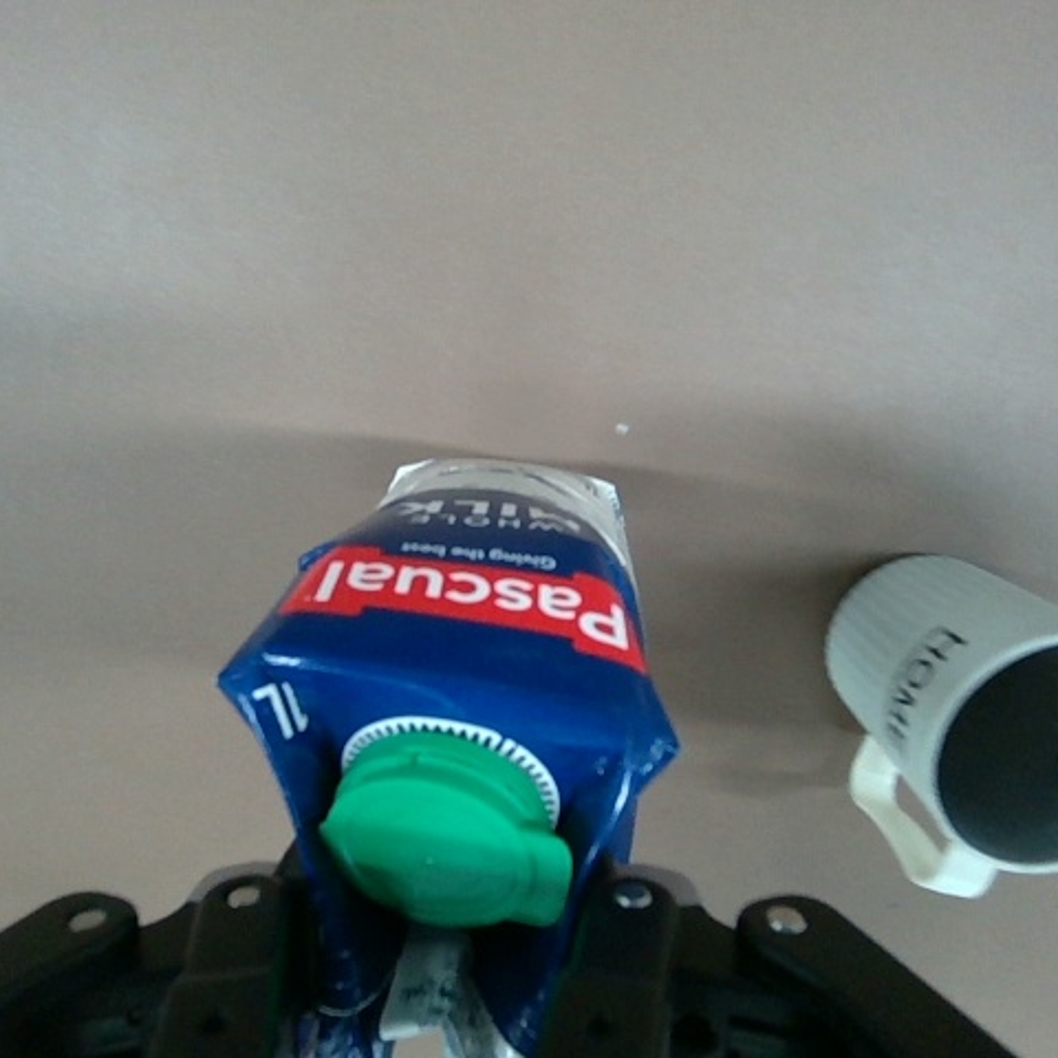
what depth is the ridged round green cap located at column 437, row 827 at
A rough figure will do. The distance from the camera to the ridged round green cap located at column 437, row 827 is 114 mm.
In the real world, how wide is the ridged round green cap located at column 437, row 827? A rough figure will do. From the image, the width of the ridged round green cap located at column 437, row 827 is estimated at 34 mm.
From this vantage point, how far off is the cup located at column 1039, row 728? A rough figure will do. The distance from the camera to the cup located at column 1039, row 728 is 313 mm.
